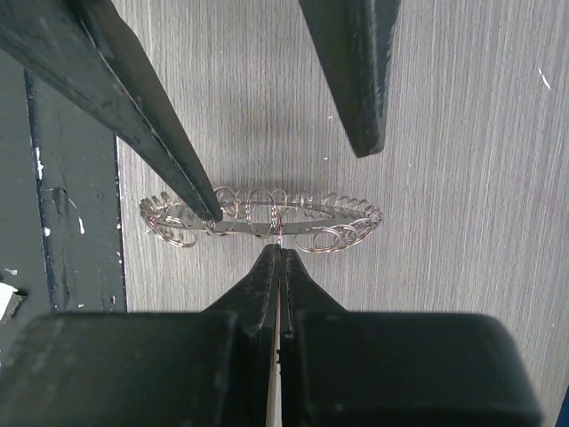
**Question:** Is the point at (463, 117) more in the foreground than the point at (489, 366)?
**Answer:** No.

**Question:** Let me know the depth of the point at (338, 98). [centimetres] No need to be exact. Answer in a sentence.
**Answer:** It's about 11 cm away.

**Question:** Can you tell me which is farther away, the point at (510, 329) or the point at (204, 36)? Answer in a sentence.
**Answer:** The more distant is the point at (510, 329).

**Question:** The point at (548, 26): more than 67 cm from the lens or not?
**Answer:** No.

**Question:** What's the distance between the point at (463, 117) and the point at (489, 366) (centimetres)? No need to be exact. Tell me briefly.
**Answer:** Estimated: 33 cm.

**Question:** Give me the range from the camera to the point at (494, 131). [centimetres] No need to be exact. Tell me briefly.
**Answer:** Roughly 32 cm.

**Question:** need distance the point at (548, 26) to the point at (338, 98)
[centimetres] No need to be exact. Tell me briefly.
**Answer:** About 31 cm apart.

